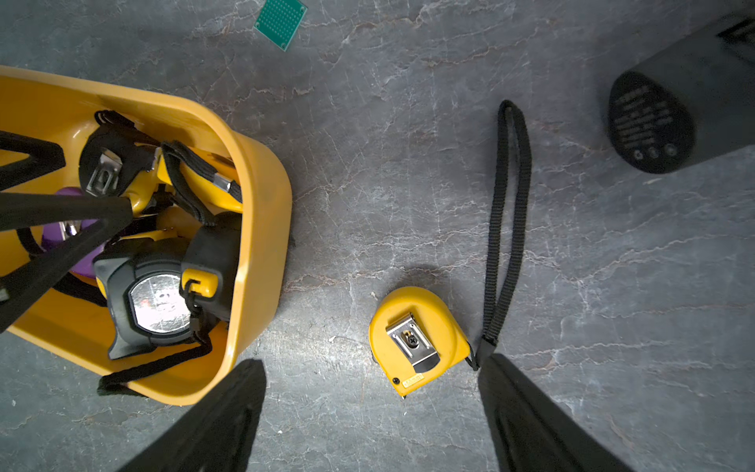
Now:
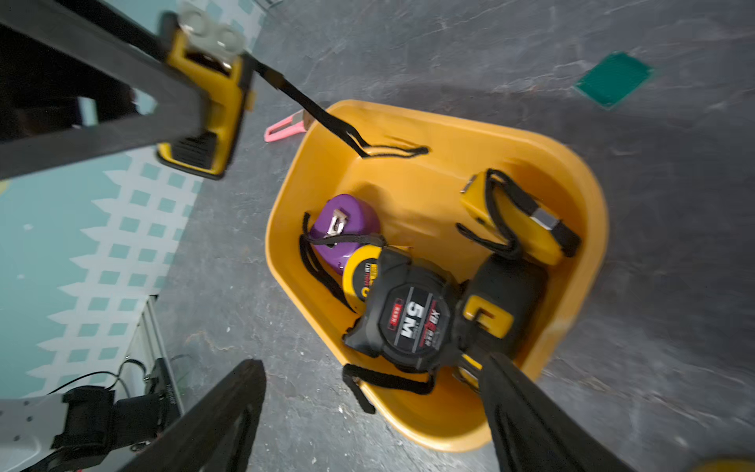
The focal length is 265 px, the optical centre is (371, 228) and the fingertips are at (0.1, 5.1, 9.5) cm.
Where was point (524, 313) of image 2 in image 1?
[231, 266]
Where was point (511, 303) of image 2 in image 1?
[217, 262]
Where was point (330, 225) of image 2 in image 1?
[62, 232]
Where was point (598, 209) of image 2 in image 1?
[241, 166]
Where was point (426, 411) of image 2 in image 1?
[201, 371]
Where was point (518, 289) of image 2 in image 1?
[223, 247]
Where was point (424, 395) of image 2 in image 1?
[206, 354]
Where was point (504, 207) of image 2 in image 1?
[190, 179]
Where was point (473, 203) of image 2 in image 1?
[165, 179]
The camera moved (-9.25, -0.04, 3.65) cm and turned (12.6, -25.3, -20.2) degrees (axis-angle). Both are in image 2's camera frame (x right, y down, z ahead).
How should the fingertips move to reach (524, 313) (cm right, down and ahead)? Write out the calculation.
Match in image 1: (231, 266)
Lens distortion: small
With the camera's turn undone = (231, 266) rotated by (-12.6, 25.3, 20.2) degrees = (341, 291)
Disparity in x = 341 - 524 = -183 px
Pixels from centre = 341 - 371 = -30 px
Depth = (focal length * move right - pixels from centre * move ahead) / disparity = (265 * (-9.25) - (-30) * 3.65) / (-183) = (-2451.25 - (-109.5)) / (-183) = -2341.75 / (-183) = 12.8 cm
Right of the camera ≈ 7.4 cm
Down from the camera ≈ 3.8 cm
From the fingertips = (right, down, depth) - fingertips = (7.4, 3.8, 12.8) - (0.1, 5.1, 9.5) = (7.3, -1.3, 3.3) cm
Is that point where the fingertips would close? no
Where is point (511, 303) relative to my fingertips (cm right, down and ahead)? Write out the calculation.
Match in image 1: (217, 262)
Lens distortion: small
With the camera's turn undone = (217, 262) rotated by (-12.6, 25.3, 20.2) degrees = (333, 283)
Disparity in x = 333 - 511 = -178 px
Pixels from centre = 333 - 371 = -38 px
Depth = (focal length * move right - pixels from centre * move ahead) / disparity = (265 * (-9.25) - (-38) * 3.65) / (-178) = (-2451.25 - (-138.7)) / (-178) = -2312.55 / (-178) = 13.0 cm
Right of the camera ≈ 6.9 cm
Down from the camera ≈ 3.5 cm
From the fingertips = (right, down, depth) - fingertips = (6.9, 3.5, 13.0) - (0.1, 5.1, 9.5) = (6.8, -1.6, 3.5) cm
Is that point where the fingertips would close? no
